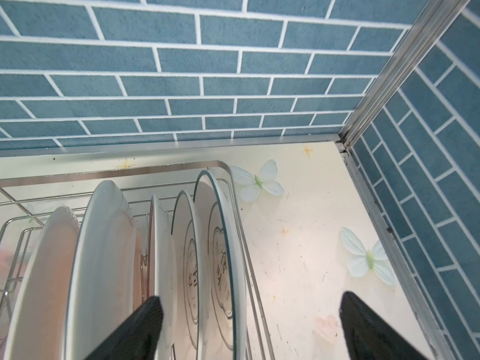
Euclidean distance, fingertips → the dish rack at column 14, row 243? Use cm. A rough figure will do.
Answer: 40
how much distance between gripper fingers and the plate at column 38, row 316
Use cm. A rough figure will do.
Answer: 14
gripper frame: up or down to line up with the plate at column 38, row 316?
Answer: down
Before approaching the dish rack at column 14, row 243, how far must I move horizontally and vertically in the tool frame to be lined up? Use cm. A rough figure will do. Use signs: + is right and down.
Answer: -35, 11
